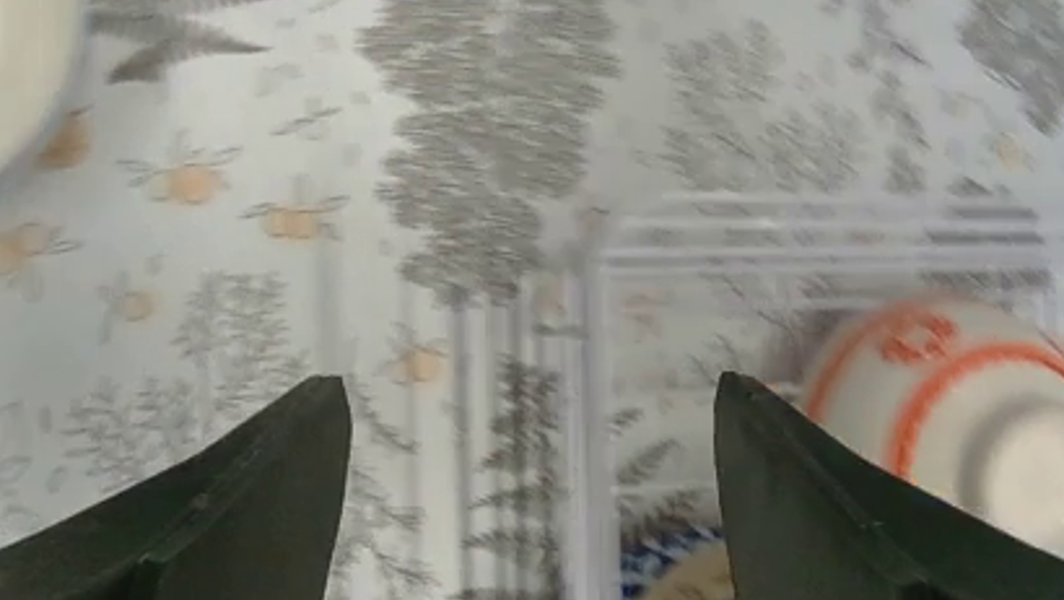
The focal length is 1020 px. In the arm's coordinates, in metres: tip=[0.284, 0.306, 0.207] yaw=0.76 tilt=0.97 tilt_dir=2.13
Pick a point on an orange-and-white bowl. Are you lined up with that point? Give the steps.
Orange-and-white bowl: pixel (943, 388)
Spot straight below the gripper: (369, 367)
Offset right in the image ≈ 0.167 m
Offset up in the image ≈ -0.006 m
Image right, in the arm's axes = (cos(yaw), sin(yaw)) = (cos(0.76), sin(0.76)) = (0.725, 0.689)
Image up, in the arm's axes = (-sin(yaw), cos(yaw)) = (-0.689, 0.725)
Move = offset right · image right + offset up · image up = 0.167 · (0.725, 0.689) + (-0.006) · (-0.689, 0.725) = (0.125, 0.111) m
Target = tip + move = (0.284, 0.306) + (0.125, 0.111) = (0.409, 0.417) m
Length of the move = √(0.125² + 0.111²) = 0.167 m
Lined up (within 0.02 m)? 0.167 ≥ 0.02, so no
